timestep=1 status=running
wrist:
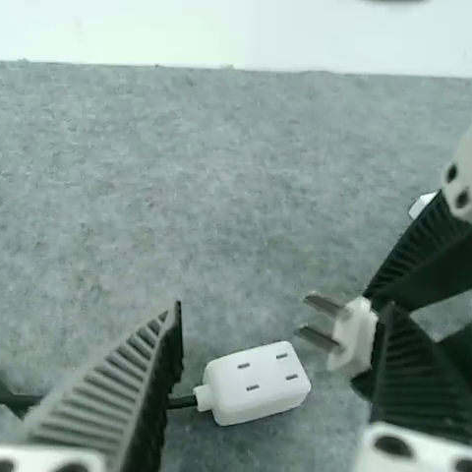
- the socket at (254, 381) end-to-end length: 56 millimeters.
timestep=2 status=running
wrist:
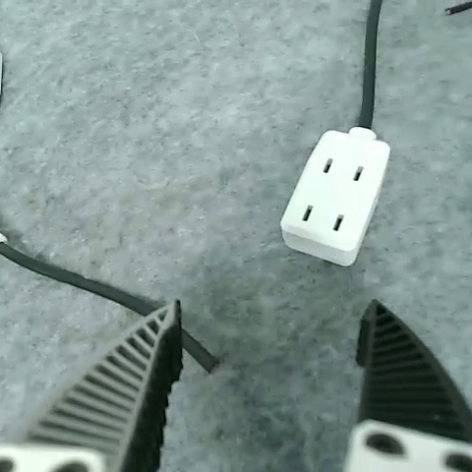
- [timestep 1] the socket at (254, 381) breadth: 33 millimeters.
